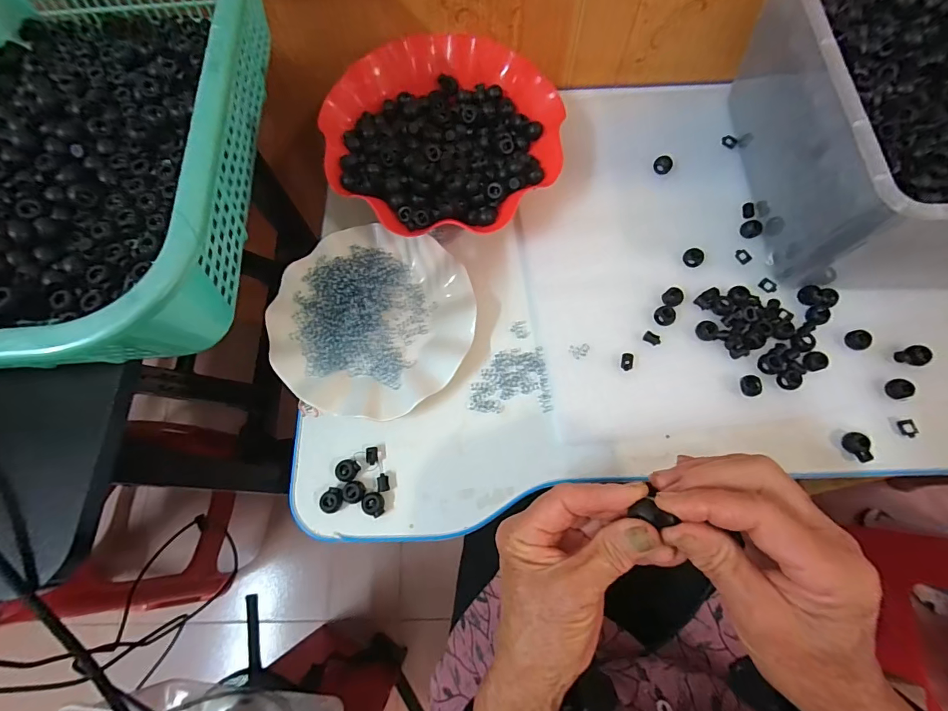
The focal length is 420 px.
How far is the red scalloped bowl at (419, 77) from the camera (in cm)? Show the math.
Edge pixels: (317, 119), (564, 119)
Real size ≈ 24.8 cm
Size in pixels = 564 − 317 = 247 px
Distance = focal length × real size ÷ size in pixels = 420 × 24.8 ÷ 247 = 42.2 cm
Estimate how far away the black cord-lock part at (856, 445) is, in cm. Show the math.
Edge pixels: (842, 436), (873, 459)
Real size ≈ 3.2 cm
Size in pixels = √((873 − 842)² + (459 − 436)²) = 39 px
Distance = focal length × real size ÷ size in pixels = 420 × 3.2 ÷ 39 = 34.5 cm
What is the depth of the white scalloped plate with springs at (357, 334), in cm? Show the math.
Edge pixels: (264, 318), (476, 318)
Real size ≈ 19.5 cm
Size in pixels = 476 − 264 = 212 px
Distance = focal length × real size ÷ size in pixels = 420 × 19.5 ÷ 212 = 38.6 cm
